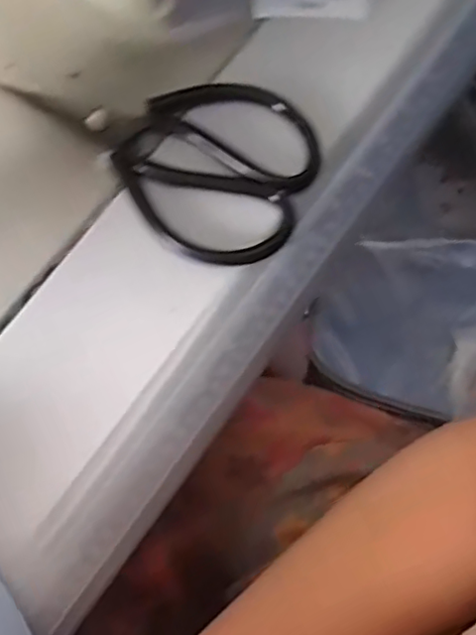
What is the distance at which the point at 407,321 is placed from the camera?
76.8cm

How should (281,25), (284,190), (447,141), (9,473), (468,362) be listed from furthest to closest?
(447,141) → (468,362) → (281,25) → (284,190) → (9,473)

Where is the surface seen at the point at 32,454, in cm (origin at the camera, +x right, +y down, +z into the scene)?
(-10.0, 6.7, 29.6)

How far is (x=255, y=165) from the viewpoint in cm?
32.8

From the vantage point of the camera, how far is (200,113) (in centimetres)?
33.5

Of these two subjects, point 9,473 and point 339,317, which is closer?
point 9,473

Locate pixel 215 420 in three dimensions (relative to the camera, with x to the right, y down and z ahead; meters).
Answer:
(-0.012, 0.055, 0.321)

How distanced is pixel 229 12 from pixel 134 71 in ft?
0.22

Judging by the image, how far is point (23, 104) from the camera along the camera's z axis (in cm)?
33.8

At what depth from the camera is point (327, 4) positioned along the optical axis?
0.36m

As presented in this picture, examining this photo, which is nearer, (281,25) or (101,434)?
(101,434)

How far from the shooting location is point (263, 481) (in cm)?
44.9

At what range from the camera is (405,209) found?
81.0cm

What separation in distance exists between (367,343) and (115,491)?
0.52 metres

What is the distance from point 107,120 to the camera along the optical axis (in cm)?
33.5

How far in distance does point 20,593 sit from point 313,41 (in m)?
0.33

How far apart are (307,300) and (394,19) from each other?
0.41 metres

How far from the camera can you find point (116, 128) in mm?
333

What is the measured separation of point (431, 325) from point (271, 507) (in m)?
0.42

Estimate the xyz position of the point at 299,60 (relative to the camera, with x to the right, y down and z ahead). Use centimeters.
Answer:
(3.6, -14.8, 34.6)

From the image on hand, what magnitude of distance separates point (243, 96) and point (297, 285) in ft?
0.36

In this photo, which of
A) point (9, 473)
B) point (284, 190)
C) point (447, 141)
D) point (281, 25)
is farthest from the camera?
point (447, 141)

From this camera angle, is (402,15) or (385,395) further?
(385,395)
